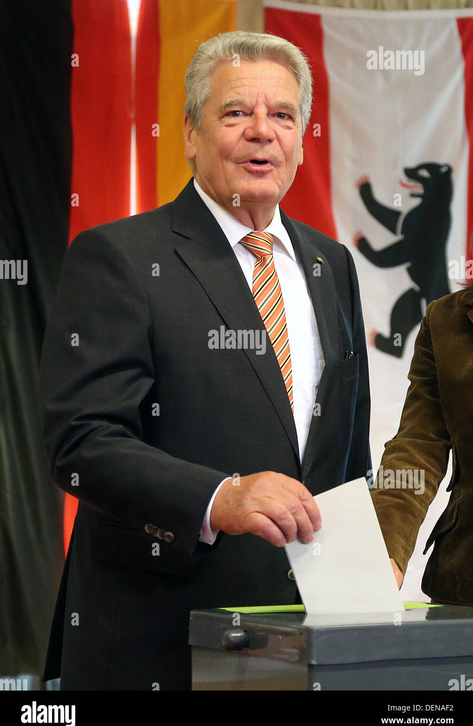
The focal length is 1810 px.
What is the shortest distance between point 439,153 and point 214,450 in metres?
5.22

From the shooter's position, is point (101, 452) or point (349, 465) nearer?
point (101, 452)

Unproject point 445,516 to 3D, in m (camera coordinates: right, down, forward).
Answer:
(0.46, 0.34, 3.98)

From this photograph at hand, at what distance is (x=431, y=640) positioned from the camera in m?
2.54

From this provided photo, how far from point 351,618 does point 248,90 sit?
5.40 ft

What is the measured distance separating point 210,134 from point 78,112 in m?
3.75

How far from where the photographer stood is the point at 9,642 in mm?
7483

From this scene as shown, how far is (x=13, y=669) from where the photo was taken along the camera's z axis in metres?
7.48

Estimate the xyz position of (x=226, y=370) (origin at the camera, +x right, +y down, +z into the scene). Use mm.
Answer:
(-20, 15, 3596)

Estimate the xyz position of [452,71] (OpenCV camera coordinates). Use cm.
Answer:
(102, -138, 857)

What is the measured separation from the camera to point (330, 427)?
3.83 meters

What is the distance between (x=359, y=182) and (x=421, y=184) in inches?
11.9

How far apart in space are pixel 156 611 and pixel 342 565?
80 centimetres

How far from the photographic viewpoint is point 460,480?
13.0 ft

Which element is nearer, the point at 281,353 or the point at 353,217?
the point at 281,353

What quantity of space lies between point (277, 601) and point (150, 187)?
4.51 m

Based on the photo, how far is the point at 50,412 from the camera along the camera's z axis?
10.9ft

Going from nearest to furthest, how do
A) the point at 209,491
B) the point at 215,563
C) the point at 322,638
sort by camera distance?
the point at 322,638 → the point at 209,491 → the point at 215,563

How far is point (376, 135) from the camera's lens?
333 inches

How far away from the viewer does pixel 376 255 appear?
27.5ft

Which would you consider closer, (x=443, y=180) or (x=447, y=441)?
(x=447, y=441)

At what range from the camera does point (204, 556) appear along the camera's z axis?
3.28m

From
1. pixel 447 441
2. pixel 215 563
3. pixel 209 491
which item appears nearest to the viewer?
pixel 209 491
